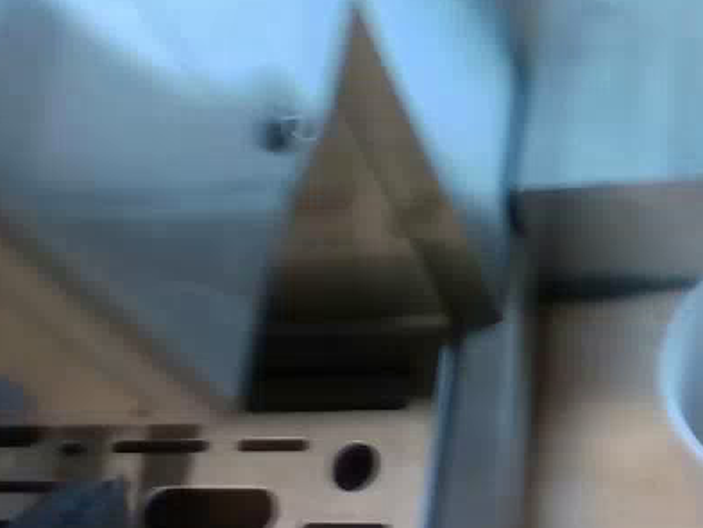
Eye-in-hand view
Give the depth of the point at (117, 323) relative to the camera. Tell me briefly.
0.192 meters or so.
For this image, determine the depth of the point at (174, 289). Tell me briefly.
It's roughly 0.205 meters from the lens.
Quick one: the point at (263, 6) or the point at (79, 455), which is farther out from the camera? Tell me briefly.
The point at (79, 455) is the farther one.
Work out how far the point at (478, 195) is from the camera's viewpoint. Tell me briefly.
0.380 meters, roughly.
please estimate depth for the point at (288, 240)
Tell me briefly.
It's about 0.383 meters away.
